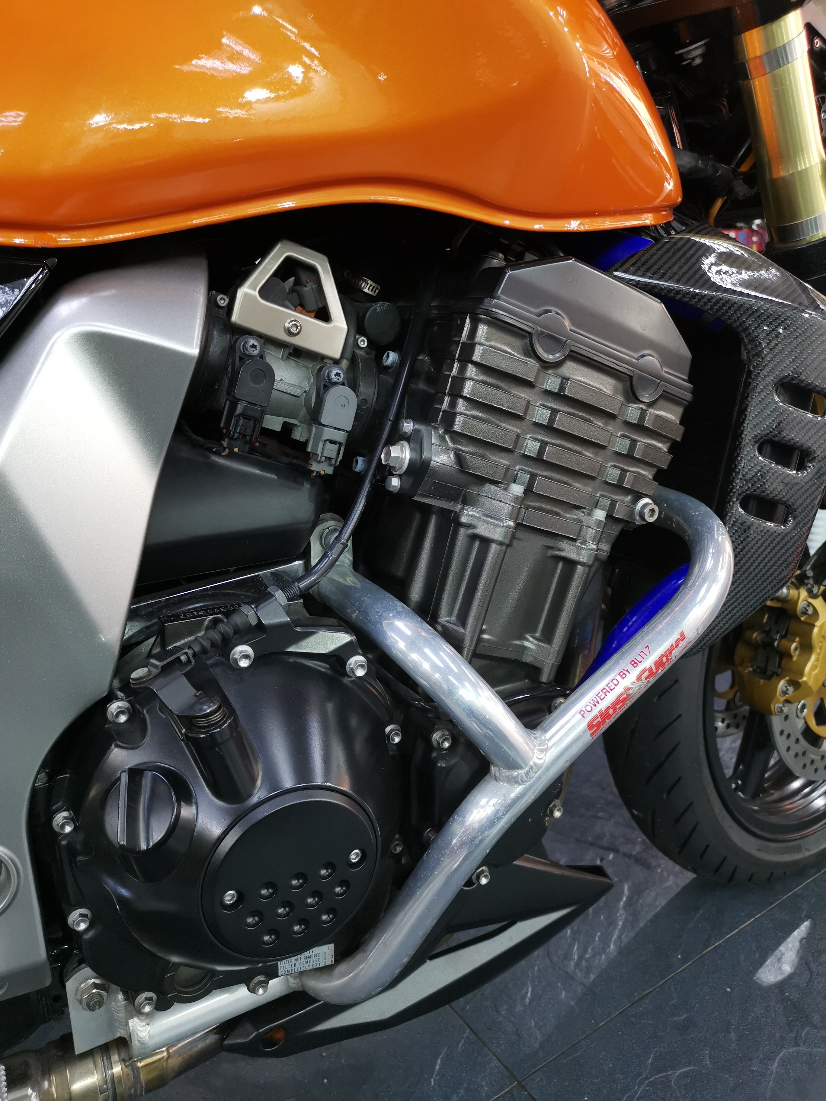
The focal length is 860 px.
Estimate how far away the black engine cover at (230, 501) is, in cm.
51.9
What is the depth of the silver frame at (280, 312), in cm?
48.8
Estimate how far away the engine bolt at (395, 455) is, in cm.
52.0
